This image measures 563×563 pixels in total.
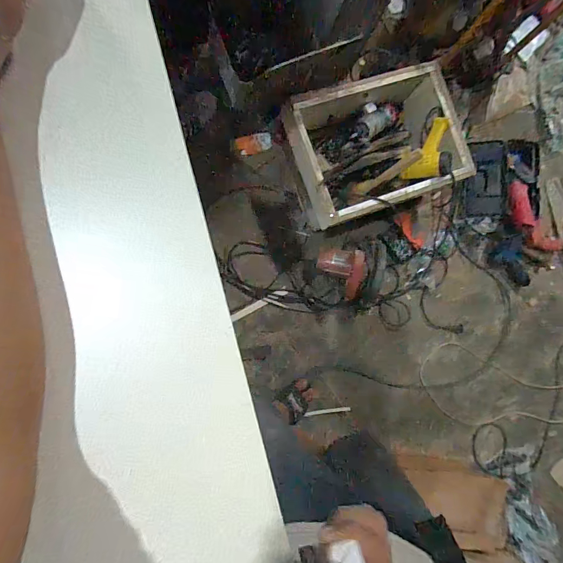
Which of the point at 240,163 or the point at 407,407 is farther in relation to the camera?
the point at 407,407

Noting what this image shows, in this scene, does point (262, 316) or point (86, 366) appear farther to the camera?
point (262, 316)

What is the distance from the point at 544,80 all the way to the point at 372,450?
1.614 m

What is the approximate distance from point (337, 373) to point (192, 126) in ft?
3.108

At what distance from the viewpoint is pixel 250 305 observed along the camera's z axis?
1.205m

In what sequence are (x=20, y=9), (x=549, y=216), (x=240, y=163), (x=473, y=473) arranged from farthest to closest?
(x=549, y=216), (x=473, y=473), (x=240, y=163), (x=20, y=9)

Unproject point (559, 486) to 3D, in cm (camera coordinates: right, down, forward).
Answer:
(114.6, 84.4, 143.9)

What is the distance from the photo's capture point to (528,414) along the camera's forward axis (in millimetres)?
1433

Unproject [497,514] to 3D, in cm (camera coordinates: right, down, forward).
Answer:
(80.4, 86.8, 130.1)

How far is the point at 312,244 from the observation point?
124.6 centimetres

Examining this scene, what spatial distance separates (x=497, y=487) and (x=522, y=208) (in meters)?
1.064

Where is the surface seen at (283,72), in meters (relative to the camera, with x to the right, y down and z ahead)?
(0.008, -0.655, 1.094)

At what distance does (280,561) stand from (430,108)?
1.229 meters

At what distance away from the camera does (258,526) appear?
0.864 feet

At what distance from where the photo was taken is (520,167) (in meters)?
1.323

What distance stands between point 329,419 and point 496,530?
2.500 ft

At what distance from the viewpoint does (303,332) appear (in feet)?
4.057

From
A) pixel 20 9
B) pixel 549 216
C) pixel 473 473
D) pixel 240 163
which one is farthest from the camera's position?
pixel 549 216

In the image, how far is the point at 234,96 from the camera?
108.3 cm

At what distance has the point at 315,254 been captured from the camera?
1.250 meters

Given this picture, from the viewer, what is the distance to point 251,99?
1105 millimetres

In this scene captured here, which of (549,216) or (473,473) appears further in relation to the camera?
(549,216)

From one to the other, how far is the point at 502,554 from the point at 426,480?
42.5cm
